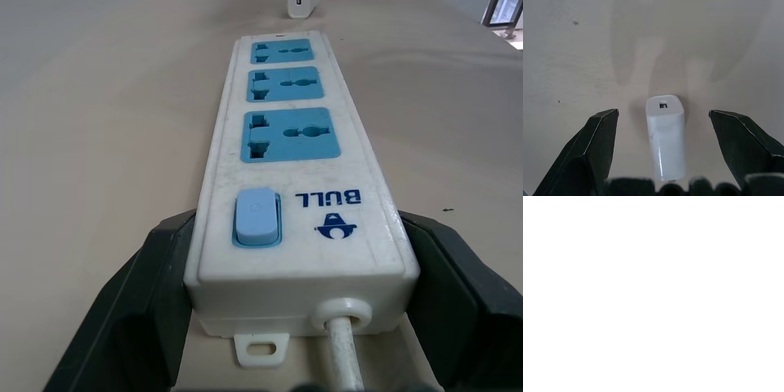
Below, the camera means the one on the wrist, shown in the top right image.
The true width of the white charger seen at (665,138) is 2.2 cm.
Tip to tip, the white charger seen at (665,138) measures about 5.5 cm.
The camera sees the white charger seen at (665,138) at a depth of 9.9 cm.
